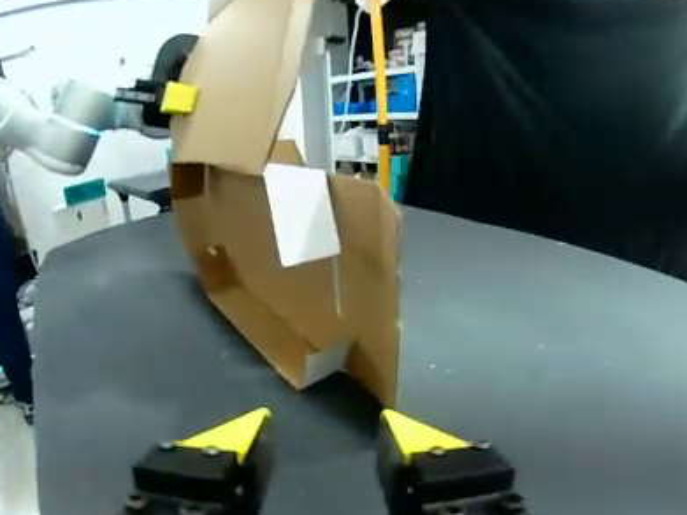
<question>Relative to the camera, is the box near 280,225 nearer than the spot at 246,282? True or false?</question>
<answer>true</answer>
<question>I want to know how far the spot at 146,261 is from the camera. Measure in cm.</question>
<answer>49.4cm</answer>
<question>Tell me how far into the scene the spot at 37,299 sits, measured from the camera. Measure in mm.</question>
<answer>368mm</answer>
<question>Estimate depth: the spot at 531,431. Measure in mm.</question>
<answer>187mm</answer>
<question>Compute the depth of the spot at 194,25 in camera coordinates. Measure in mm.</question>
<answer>2757mm</answer>
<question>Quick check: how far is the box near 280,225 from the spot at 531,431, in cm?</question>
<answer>19.1cm</answer>
